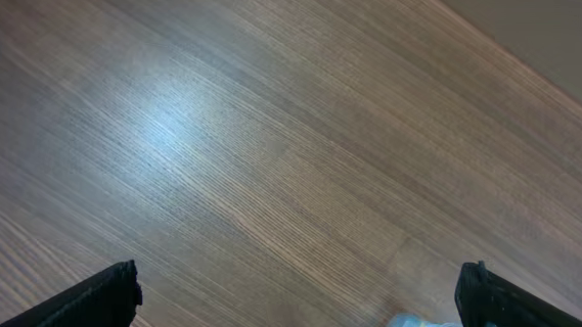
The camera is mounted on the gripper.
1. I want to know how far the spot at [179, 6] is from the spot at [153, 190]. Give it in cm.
22.0cm
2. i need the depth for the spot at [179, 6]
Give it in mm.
395mm
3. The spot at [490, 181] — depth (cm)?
39.1cm
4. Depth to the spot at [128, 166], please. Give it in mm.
349mm
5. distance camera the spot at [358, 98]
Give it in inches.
15.5in
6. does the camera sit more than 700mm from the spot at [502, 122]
no
